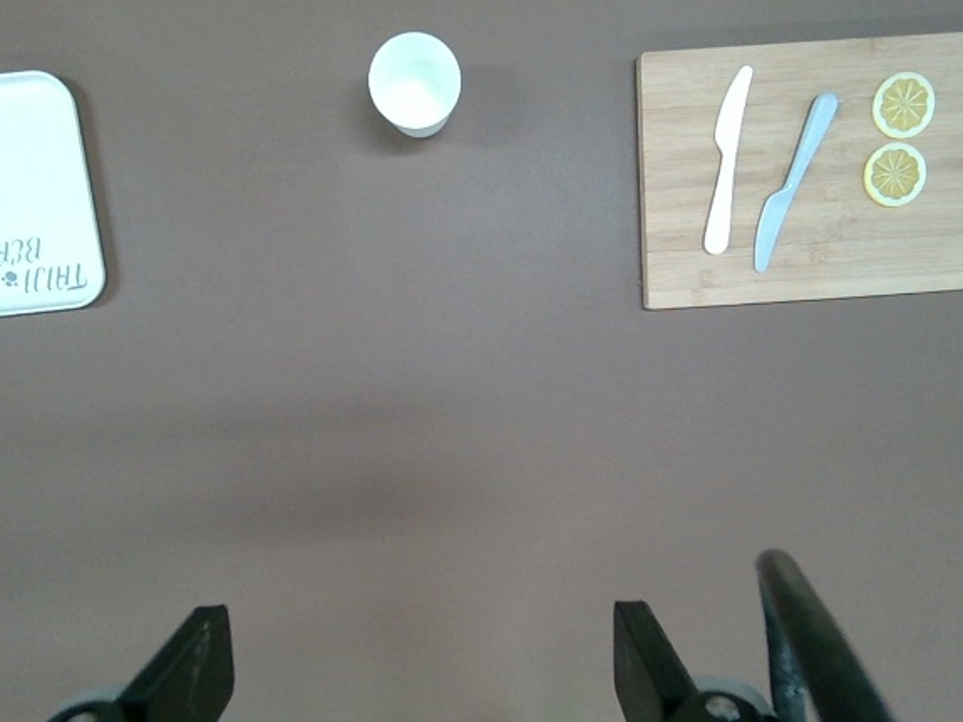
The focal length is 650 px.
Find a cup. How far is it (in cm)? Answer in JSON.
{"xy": [414, 76], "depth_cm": 55.0}
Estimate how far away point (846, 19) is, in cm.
60.6
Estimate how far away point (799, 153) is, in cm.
60.8
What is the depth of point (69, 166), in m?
0.615
